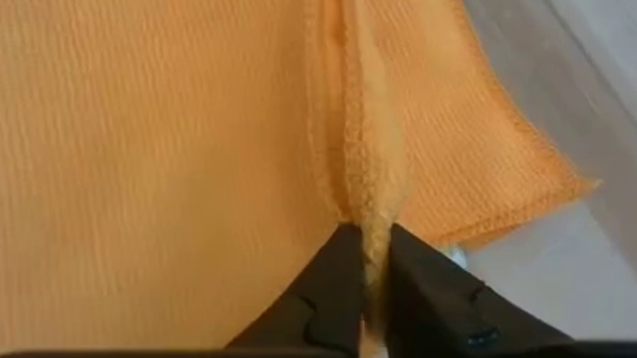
In its own frame, the gripper should go toward the orange towel at [201, 83] by 0.045m to the left and 0.023m up.
As far as I can tell, the orange towel at [201, 83] is 0.150m from the camera.
